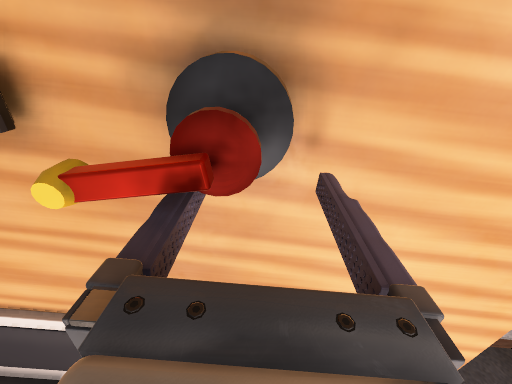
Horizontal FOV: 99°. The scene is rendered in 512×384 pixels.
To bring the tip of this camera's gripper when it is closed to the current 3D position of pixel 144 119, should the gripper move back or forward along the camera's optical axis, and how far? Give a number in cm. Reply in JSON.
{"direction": "forward", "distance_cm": 2.4}

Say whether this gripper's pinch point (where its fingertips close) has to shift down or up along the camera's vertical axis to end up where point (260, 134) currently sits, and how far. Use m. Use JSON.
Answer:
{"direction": "up", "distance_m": 0.032}

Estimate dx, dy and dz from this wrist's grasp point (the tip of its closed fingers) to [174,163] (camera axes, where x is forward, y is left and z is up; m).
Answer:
(-0.074, 0.041, 0.001)

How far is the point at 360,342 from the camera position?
1.98 inches

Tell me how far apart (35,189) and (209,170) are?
7.6 cm

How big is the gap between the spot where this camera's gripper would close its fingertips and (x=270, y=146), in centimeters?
2.5

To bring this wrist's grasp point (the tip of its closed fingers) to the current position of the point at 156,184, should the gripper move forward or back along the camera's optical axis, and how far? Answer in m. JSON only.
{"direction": "back", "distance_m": 0.069}

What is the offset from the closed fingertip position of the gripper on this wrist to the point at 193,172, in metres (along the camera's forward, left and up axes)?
(-0.073, 0.033, -0.003)

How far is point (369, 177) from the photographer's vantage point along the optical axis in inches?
8.50

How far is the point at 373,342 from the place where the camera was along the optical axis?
51 millimetres

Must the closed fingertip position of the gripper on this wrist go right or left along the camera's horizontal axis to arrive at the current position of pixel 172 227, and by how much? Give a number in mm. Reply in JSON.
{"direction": "left", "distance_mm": 43}

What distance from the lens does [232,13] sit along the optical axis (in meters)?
0.153

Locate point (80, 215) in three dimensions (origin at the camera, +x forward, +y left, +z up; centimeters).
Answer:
(24.9, 19.8, -2.7)

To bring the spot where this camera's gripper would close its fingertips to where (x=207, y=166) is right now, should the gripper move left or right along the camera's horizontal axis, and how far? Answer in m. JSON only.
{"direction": "left", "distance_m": 0.028}

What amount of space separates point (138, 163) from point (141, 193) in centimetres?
1.4

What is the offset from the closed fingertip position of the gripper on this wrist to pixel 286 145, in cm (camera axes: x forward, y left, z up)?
(0.4, -1.7, 2.5)

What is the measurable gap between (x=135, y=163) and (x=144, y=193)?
1.4cm

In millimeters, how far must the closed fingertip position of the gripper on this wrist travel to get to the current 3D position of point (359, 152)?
99

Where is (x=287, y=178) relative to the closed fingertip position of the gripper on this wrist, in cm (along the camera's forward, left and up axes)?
(5.1, -2.5, 0.2)

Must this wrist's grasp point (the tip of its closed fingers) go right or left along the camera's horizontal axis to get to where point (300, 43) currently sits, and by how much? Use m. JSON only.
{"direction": "right", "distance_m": 0.026}
